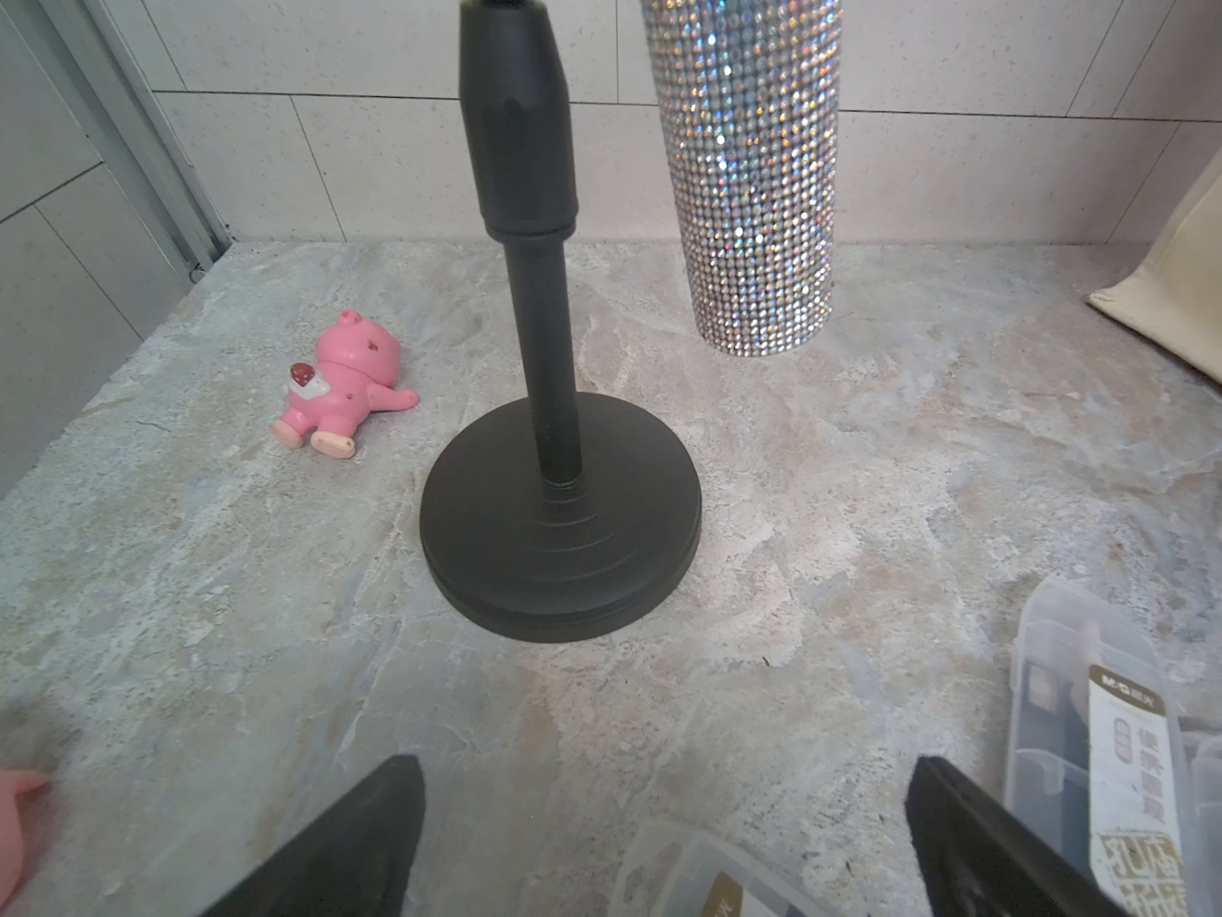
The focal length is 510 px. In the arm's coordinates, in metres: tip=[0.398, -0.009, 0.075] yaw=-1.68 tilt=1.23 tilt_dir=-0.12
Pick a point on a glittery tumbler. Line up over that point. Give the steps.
Glittery tumbler: pixel (747, 59)
Going straight down, the gripper lands at: (657, 847)
Offset right in the picture ≈ 0.011 m
Offset up in the picture ≈ 0.093 m
Picture right, in the arm's axes = (cos(yaw), sin(yaw)) = (cos(-1.68), sin(-1.68)) = (-0.109, -0.994)
Picture up, in the arm's axes = (-sin(yaw), cos(yaw)) = (0.994, -0.109)
Move = offset right × picture right + offset up × picture up = 0.011 × (-0.109, -0.994) + 0.093 × (0.994, -0.109) = (0.091, -0.021) m
Target = tip + move = (0.398, -0.009) + (0.091, -0.021) = (0.489, -0.030) m
Length of the move = √(0.091² + (-0.021)²) = 0.093 m
Lined up before the move (within 0.02 m)? 0.093 ≥ 0.02, so no
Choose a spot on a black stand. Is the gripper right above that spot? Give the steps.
Black stand: pixel (559, 529)
Going straight down, the gripper lands at: (657, 847)
Offset right in the picture ≈ -0.039 m
Offset up in the picture ≈ 0.091 m
Picture right, in the arm's axes = (cos(yaw), sin(yaw)) = (cos(-1.68), sin(-1.68)) = (-0.109, -0.994)
Picture up, in the arm's axes = (-sin(yaw), cos(yaw)) = (0.994, -0.109)
Move = offset right × picture right + offset up × picture up = -0.039 × (-0.109, -0.994) + 0.091 × (0.994, -0.109) = (0.095, 0.029) m
Target = tip + move = (0.398, -0.009) + (0.095, 0.029) = (0.493, 0.020) m
Length of the move = √(0.095² + 0.029²) = 0.099 m
Lined up (within 0.02 m)? 0.099 ≥ 0.02, so no
